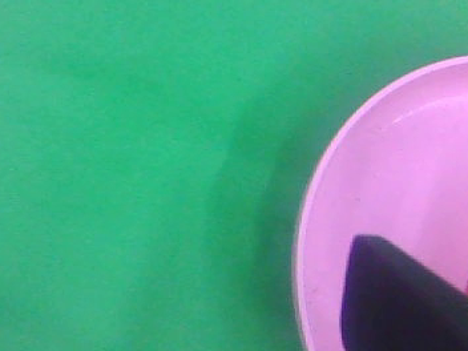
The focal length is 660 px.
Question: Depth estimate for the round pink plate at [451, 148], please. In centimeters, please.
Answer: 32.0cm.

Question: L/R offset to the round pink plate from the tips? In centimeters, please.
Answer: 15.4cm right.

